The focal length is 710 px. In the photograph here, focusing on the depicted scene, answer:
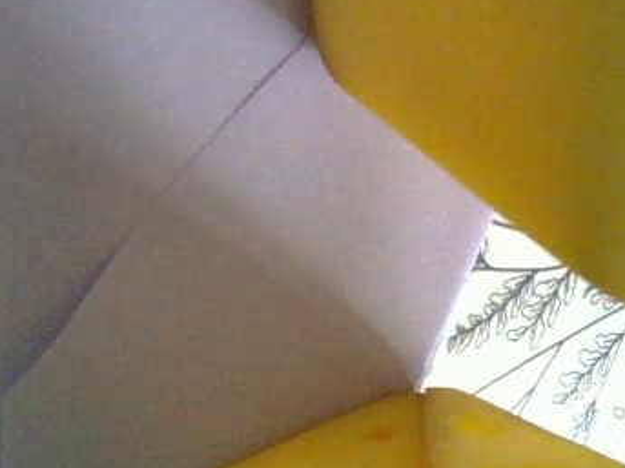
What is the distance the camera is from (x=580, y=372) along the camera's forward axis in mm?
116

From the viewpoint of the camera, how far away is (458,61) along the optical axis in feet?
0.171

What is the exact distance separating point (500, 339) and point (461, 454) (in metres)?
0.030

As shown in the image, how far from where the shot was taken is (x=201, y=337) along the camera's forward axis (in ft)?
0.246

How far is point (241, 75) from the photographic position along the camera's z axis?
68 mm

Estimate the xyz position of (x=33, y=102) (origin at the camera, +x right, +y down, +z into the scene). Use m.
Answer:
(-0.022, -0.011, 0.059)

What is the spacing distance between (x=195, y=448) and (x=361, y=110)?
4.0cm

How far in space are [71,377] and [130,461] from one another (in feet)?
0.039

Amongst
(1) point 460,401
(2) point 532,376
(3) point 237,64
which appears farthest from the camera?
(2) point 532,376

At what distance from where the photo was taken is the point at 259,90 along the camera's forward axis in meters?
0.069

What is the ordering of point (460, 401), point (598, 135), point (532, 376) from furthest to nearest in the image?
point (532, 376), point (460, 401), point (598, 135)

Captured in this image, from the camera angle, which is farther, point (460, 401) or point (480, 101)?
point (460, 401)

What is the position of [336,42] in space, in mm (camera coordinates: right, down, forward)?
(2, -18, 64)

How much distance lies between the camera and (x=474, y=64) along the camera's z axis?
51 mm

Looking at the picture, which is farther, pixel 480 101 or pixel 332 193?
pixel 332 193

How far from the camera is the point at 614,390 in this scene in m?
0.124

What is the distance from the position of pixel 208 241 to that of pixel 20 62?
0.023 meters

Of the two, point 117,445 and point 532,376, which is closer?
point 117,445

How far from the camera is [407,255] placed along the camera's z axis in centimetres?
8.6

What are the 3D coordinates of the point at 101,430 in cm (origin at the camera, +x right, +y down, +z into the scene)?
(-2.0, 1.8, 7.2)

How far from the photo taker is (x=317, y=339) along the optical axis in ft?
0.272

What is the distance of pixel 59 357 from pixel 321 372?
0.030 m
